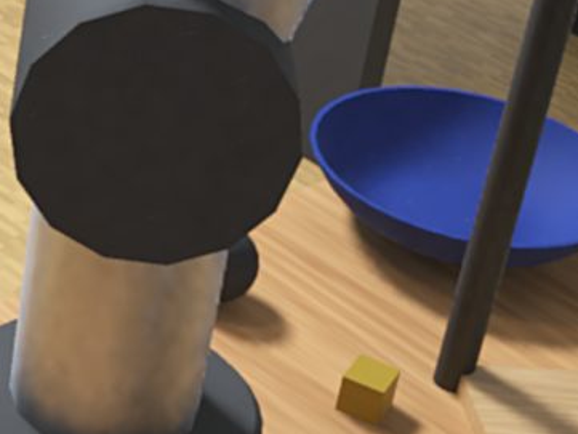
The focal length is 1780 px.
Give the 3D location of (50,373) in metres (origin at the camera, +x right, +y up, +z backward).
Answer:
(-0.097, -0.064, -0.719)

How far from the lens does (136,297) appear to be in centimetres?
69.4

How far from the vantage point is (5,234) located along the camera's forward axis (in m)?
2.231

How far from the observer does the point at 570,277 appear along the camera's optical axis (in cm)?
99.6

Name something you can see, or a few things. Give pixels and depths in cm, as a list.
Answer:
- block (367, 389): 83.7 cm
- bowl (445, 168): 106.8 cm

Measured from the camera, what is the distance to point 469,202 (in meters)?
1.042

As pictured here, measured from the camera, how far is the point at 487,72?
2.914 m

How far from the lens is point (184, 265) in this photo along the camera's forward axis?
27.33 inches

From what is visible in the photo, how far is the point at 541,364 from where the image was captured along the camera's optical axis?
0.915 meters

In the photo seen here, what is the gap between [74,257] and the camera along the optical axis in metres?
0.690
